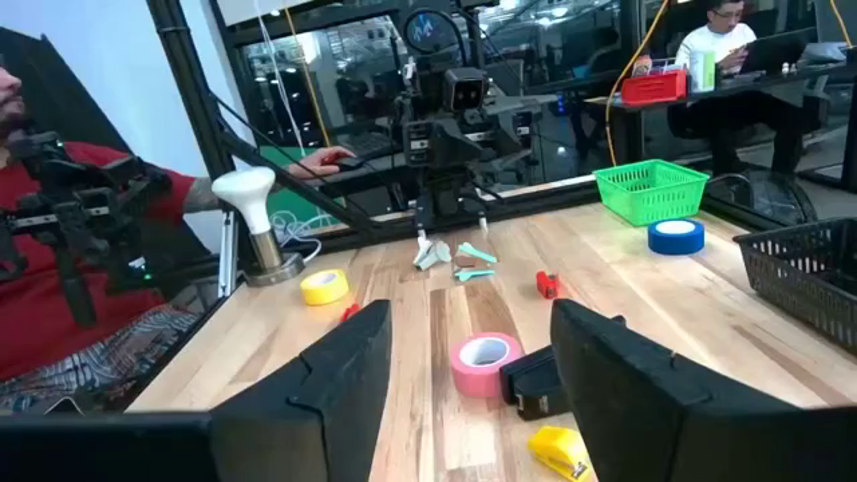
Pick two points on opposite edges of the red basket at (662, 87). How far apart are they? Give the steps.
Actual size ≈ 31.5 cm
Opposite edges: (622, 93), (686, 84)
Size in pixels = √((686 − 622)² + (93 − 84)²) = 65 px
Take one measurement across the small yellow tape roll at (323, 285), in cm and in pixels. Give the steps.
Actual size ≈ 6.2 cm
Opposite edges: (301, 293), (347, 281)
Size in pixels = √((347 − 301)² + (293 − 281)²) = 48 px
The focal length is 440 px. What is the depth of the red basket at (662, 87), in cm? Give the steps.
Depth = focal length × actual size / size in pixels = 440 × 31.5 / 65 = 213.2 cm
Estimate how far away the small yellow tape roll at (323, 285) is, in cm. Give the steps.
Depth = focal length × actual size / size in pixels = 440 × 6.2 / 48 = 56.8 cm
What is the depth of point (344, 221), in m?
0.763
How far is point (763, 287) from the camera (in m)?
0.398
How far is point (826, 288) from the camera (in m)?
0.324
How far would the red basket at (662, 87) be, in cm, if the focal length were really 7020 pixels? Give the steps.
Depth = focal length × actual size / size in pixels = 7020 × 31.5 / 65 = 3402.0 cm
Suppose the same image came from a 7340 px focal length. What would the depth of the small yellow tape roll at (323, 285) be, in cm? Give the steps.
Depth = focal length × actual size / size in pixels = 7340 × 6.2 / 48 = 948.1 cm
